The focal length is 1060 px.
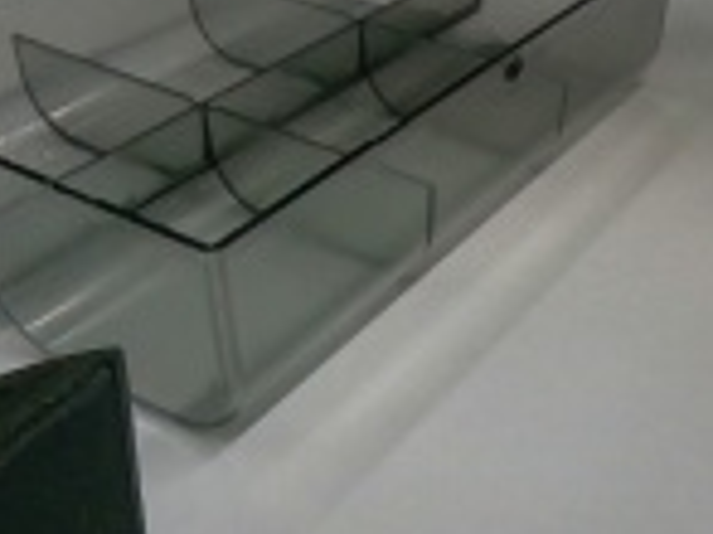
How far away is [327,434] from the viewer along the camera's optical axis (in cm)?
19.9

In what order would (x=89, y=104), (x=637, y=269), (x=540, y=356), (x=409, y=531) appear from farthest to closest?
(x=89, y=104) → (x=637, y=269) → (x=540, y=356) → (x=409, y=531)

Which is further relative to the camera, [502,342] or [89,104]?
[89,104]

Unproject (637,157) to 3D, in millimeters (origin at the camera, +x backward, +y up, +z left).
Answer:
(-279, 30, -76)

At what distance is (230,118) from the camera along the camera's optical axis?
26.5cm

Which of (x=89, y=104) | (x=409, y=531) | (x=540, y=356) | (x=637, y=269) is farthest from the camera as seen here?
(x=89, y=104)

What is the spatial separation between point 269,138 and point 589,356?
103 mm

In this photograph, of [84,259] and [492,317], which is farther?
[492,317]

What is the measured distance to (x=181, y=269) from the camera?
0.178m

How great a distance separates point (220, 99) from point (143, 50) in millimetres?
43

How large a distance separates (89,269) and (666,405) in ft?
0.359

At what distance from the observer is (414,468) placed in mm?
191

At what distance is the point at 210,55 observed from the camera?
1.057 feet

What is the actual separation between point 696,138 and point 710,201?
1.29 inches

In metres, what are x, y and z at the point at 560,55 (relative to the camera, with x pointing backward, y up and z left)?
(-0.248, 0.050, -0.048)

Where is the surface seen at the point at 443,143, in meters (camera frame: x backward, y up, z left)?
(-0.215, 0.025, -0.018)

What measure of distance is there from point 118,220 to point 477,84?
79mm

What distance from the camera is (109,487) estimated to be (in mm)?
80

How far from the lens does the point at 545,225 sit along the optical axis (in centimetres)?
25.3

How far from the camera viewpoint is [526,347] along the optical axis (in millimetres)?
216

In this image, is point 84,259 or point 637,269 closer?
point 84,259

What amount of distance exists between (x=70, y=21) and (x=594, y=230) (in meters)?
0.145

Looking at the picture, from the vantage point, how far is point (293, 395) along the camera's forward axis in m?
0.208
